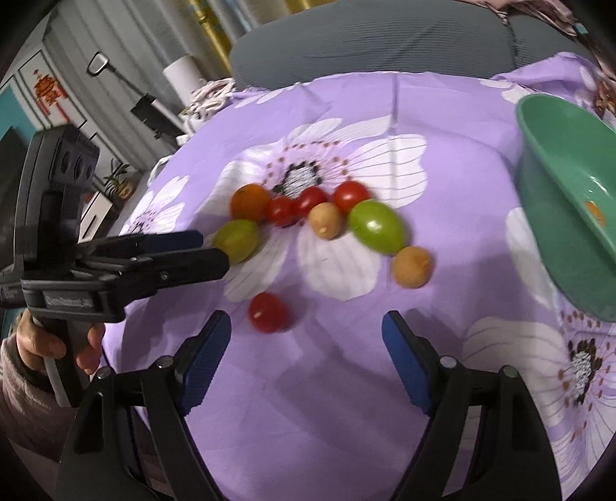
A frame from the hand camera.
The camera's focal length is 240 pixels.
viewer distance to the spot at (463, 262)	122 mm.
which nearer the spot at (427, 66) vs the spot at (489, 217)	The spot at (489, 217).
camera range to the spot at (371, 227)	150 mm.
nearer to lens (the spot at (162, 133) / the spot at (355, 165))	The spot at (355, 165).
